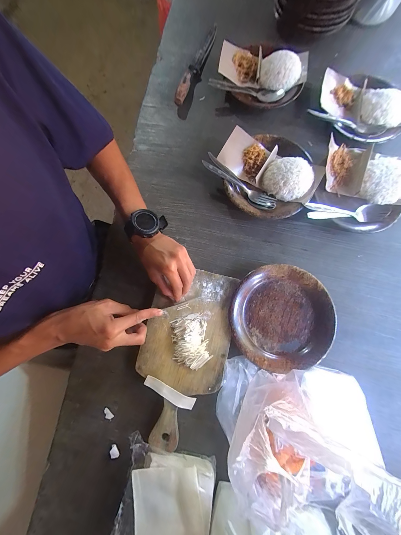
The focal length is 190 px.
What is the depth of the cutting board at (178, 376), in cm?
35.0
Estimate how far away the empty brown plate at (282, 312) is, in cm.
36.7
